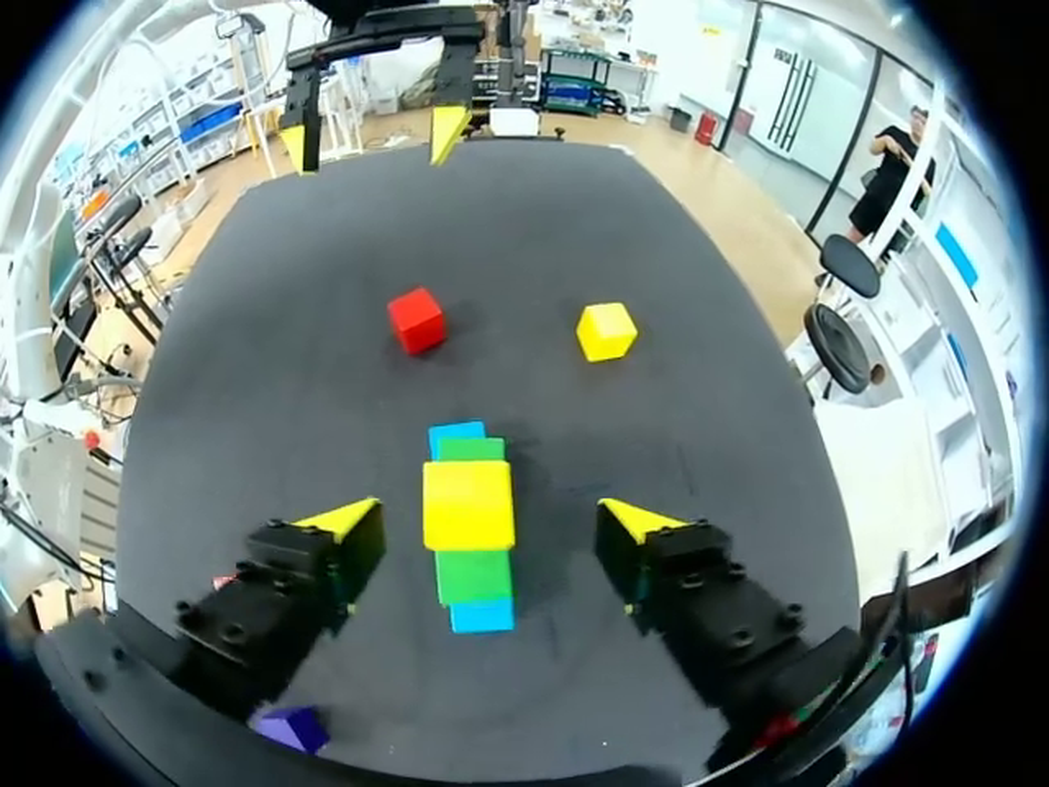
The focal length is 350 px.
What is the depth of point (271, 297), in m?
0.276
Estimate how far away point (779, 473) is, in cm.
20.9
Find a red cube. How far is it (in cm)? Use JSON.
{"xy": [417, 318], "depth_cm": 22.8}
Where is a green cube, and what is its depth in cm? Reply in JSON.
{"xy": [467, 574], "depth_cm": 12.5}
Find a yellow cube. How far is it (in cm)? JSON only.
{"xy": [607, 332], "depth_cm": 23.1}
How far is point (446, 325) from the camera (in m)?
0.264
